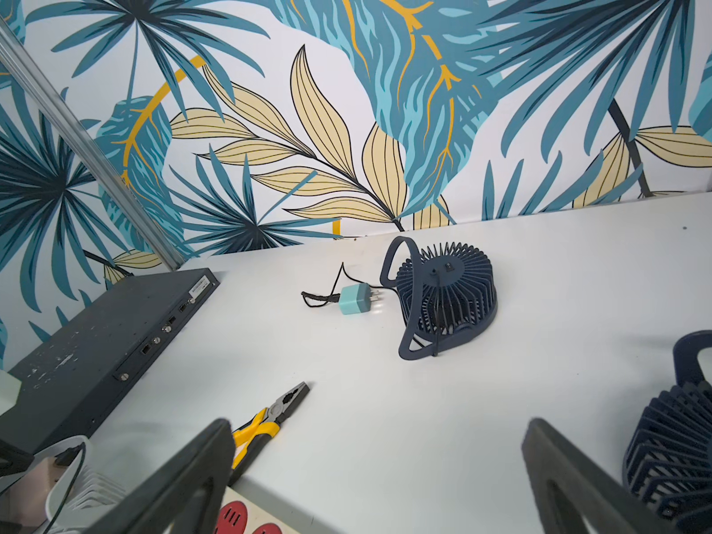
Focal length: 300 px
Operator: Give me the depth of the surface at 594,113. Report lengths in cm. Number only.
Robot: 44.1
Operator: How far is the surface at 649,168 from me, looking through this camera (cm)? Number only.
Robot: 46.0
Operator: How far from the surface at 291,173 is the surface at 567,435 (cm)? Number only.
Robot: 60.1
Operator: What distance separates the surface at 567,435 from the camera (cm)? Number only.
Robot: 26.4
